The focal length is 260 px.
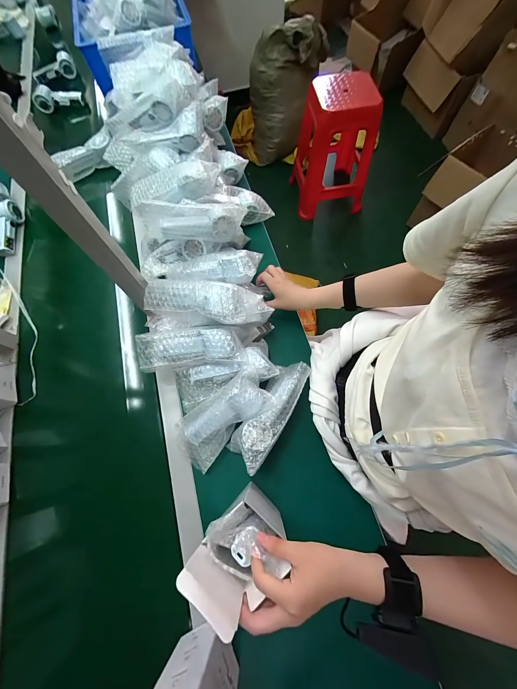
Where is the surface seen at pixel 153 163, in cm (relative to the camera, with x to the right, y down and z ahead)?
(-25.1, -43.4, 62.9)

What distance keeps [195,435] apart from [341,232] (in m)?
1.639

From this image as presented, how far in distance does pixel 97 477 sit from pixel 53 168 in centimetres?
75.3

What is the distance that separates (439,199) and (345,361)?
53.22 inches

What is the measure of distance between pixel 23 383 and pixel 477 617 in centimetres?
82.6

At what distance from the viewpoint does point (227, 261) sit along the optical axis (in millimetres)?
527

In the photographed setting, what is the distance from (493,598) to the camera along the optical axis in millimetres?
261

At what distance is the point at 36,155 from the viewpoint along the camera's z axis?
29.1cm

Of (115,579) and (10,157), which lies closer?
(10,157)

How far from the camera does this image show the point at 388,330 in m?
0.416

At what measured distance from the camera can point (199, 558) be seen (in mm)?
288

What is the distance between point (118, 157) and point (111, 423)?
786mm

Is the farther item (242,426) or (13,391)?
(13,391)

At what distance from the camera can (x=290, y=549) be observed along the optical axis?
291 millimetres

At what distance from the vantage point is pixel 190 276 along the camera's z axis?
554 mm

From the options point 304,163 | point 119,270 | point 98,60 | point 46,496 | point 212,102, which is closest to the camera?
point 119,270

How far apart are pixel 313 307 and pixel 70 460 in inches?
28.34

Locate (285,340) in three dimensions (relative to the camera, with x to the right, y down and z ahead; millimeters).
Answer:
(62, -10, 596)

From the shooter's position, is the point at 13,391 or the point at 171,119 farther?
the point at 171,119

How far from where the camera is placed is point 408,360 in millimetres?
255

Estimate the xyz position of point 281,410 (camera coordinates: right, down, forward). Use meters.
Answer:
(0.040, 0.115, 0.458)

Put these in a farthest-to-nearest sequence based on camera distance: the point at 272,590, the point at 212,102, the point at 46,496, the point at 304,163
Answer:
the point at 304,163 > the point at 212,102 > the point at 46,496 > the point at 272,590

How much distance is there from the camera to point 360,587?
274 mm
